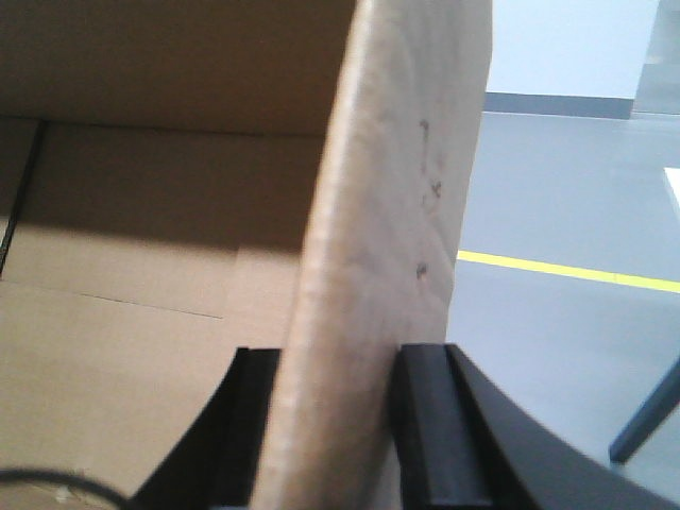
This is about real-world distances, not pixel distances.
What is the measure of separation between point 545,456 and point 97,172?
0.395 m

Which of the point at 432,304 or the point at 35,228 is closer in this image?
the point at 432,304

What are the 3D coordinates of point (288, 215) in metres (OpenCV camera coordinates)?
(-0.034, -0.014, 0.349)

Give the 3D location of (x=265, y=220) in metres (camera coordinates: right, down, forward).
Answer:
(-0.050, -0.011, 0.351)

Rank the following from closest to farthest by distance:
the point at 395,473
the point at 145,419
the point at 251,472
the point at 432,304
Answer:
the point at 251,472
the point at 395,473
the point at 432,304
the point at 145,419

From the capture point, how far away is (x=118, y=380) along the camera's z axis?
35.2cm

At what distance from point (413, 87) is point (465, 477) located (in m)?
0.075

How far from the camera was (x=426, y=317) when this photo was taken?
0.150 metres

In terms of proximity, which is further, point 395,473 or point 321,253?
point 395,473

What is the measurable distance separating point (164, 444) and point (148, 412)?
0.023 m

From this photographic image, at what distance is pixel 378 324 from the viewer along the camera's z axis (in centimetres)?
9.8

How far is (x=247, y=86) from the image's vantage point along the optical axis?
0.292 meters

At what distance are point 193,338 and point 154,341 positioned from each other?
2.9 centimetres

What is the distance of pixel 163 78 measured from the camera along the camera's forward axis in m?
0.300

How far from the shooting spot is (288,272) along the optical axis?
1.114 ft

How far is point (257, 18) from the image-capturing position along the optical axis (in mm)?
229

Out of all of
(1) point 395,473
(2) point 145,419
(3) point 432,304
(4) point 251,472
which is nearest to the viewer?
(4) point 251,472

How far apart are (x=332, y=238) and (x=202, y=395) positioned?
28.8 cm

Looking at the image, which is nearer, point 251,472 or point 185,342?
point 251,472

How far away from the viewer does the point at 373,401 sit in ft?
0.308

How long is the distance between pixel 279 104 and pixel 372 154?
0.234m

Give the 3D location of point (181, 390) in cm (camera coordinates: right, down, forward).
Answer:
(-10.2, 9.8, 34.1)

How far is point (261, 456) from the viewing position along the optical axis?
3.00 inches
